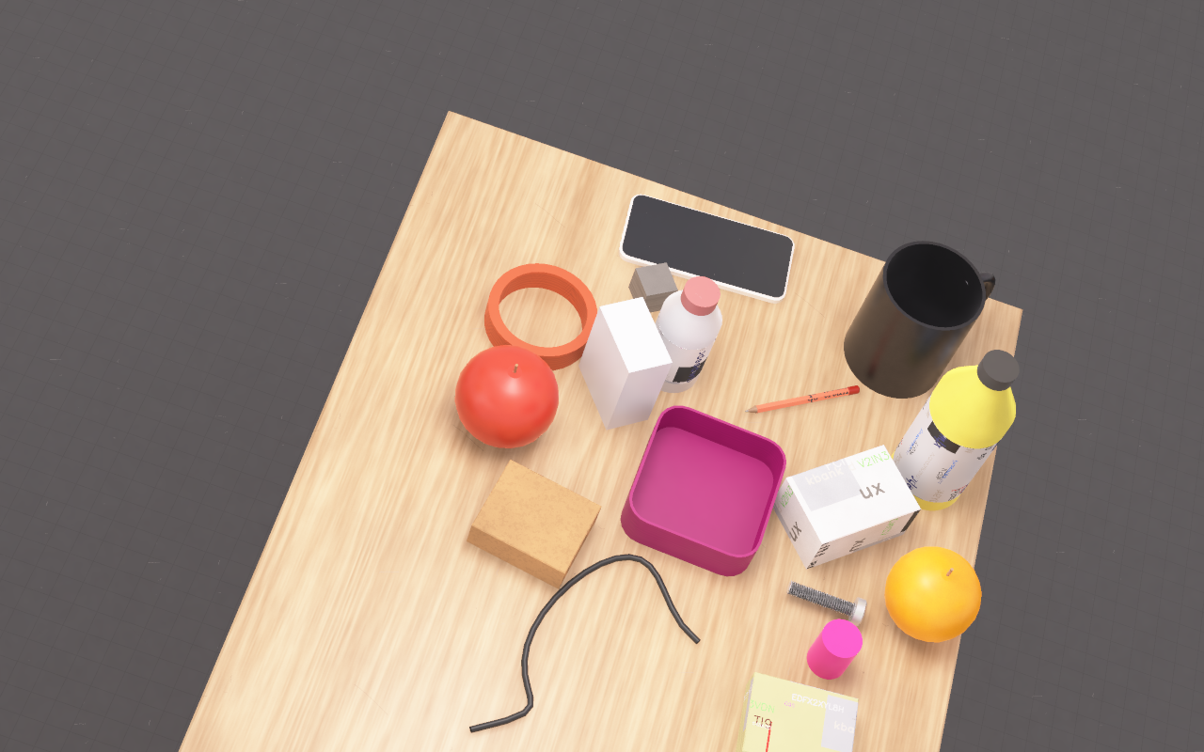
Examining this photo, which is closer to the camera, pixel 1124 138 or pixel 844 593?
pixel 844 593

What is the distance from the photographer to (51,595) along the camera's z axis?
2.464 meters

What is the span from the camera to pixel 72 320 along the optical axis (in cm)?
266.9

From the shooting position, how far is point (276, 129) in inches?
114.07

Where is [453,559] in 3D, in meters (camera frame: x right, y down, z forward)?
(-0.117, 0.145, 1.597)

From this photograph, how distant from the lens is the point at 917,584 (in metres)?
1.594

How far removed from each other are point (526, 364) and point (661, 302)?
18.3 cm

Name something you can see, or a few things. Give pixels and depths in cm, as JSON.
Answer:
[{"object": "bolt", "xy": [831, 602], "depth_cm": 162.7}, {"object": "bottle", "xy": [958, 430], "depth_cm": 160.5}]

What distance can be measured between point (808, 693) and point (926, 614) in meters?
0.115

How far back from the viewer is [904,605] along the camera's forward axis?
159.9 centimetres

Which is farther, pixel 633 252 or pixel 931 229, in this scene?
pixel 931 229

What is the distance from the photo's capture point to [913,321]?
1.671m

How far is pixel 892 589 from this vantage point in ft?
5.286

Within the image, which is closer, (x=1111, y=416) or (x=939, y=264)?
(x=939, y=264)

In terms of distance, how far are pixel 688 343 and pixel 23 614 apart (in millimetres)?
1145

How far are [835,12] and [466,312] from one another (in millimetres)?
1677

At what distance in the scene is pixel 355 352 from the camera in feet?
5.507

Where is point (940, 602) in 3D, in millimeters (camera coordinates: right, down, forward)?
(265, 177, 1589)
